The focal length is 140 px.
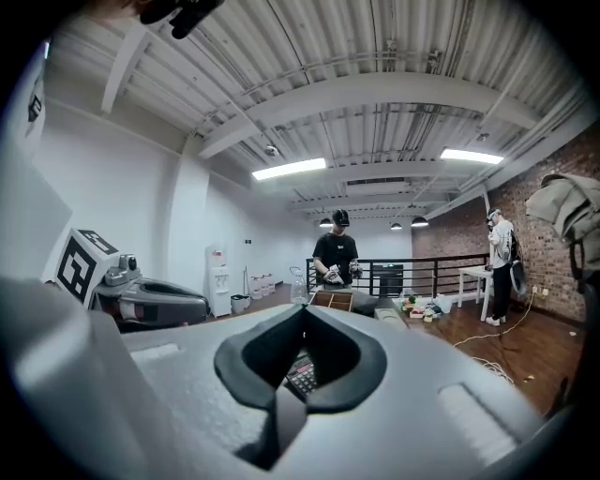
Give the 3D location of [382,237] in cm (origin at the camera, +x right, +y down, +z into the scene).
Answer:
(316.2, 6.6, 531.2)

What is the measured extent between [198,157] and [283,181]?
1.945 meters

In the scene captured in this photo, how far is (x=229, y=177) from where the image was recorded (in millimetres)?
2597

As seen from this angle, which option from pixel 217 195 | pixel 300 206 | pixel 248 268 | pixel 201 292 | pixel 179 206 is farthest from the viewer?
pixel 300 206

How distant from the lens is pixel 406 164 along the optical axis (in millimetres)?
2336

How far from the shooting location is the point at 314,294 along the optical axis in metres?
0.684

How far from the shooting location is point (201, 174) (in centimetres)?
185.1

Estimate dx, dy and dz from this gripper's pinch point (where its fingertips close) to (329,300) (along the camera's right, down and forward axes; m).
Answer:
(0.137, 0.274, 0.570)

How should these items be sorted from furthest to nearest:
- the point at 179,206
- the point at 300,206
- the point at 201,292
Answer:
1. the point at 300,206
2. the point at 201,292
3. the point at 179,206

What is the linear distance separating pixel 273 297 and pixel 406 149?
4265mm

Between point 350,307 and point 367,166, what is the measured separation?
2.933 m

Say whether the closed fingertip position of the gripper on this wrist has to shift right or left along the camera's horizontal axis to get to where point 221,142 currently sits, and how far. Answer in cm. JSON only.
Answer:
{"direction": "left", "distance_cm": 111.7}

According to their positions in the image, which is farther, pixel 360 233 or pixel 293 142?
pixel 360 233

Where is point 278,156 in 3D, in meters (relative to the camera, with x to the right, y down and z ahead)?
(-0.485, -1.558, 2.526)

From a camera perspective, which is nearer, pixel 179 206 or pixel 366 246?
pixel 179 206

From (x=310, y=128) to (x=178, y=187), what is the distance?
6.874ft

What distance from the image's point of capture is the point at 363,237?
557.5cm

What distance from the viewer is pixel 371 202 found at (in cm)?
415.9

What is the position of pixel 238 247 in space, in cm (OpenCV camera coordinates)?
(-143.9, 26.4, 295.7)

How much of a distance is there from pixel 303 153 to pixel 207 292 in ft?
9.994

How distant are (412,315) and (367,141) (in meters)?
3.040

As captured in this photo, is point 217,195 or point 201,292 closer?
point 201,292

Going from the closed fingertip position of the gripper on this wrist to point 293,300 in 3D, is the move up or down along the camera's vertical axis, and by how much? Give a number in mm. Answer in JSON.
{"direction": "down", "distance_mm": 263}

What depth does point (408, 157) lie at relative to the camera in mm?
2214

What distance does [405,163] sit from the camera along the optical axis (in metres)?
2.343

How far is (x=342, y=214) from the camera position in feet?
4.488

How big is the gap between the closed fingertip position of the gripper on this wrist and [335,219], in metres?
1.349
